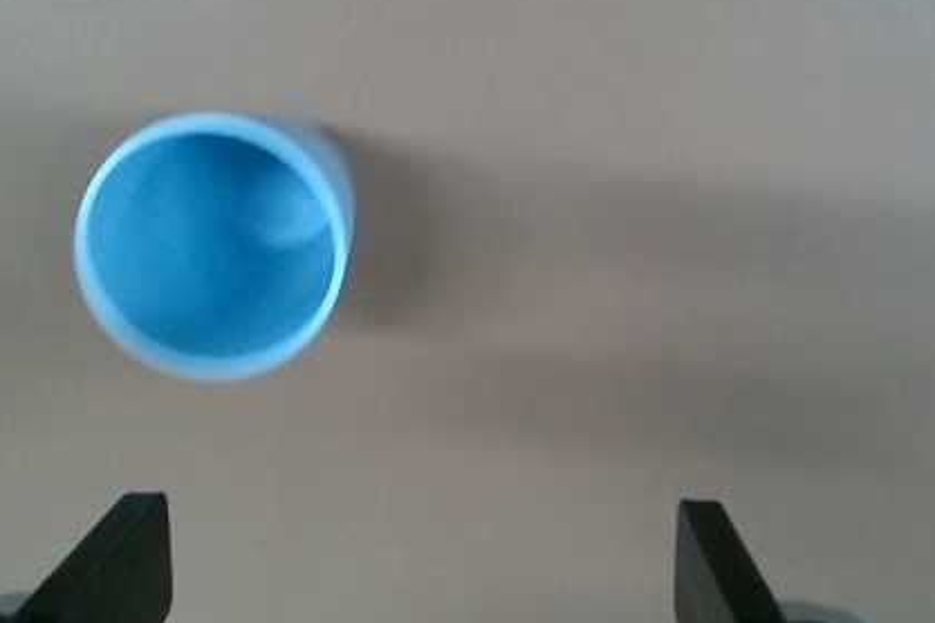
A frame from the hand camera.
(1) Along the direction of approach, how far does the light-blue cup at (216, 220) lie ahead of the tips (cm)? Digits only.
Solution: 18.7
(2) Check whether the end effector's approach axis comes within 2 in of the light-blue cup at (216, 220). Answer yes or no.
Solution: no
